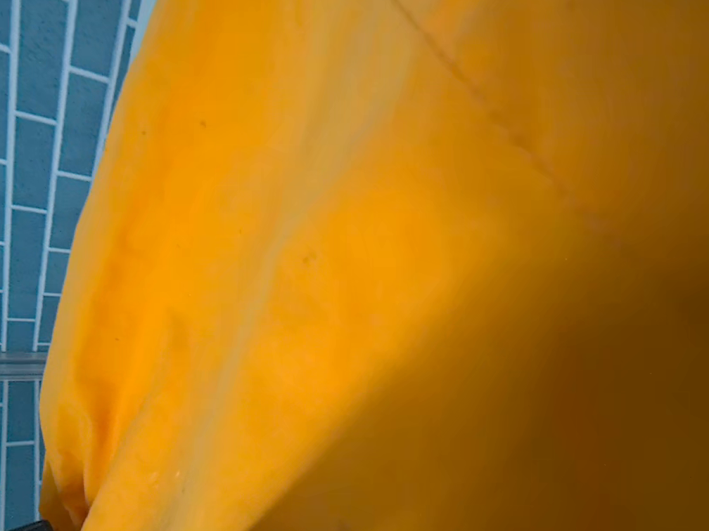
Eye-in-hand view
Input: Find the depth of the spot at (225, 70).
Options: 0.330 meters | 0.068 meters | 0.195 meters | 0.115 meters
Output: 0.195 meters
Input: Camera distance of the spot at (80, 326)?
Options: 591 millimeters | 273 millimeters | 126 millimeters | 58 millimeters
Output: 273 millimeters
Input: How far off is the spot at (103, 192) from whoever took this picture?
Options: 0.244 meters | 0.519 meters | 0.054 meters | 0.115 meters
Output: 0.244 meters
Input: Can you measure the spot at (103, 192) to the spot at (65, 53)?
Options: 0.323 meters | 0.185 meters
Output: 0.323 meters
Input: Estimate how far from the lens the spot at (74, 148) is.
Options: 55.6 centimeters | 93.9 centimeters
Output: 55.6 centimeters
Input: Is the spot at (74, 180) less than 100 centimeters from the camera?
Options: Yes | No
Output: Yes
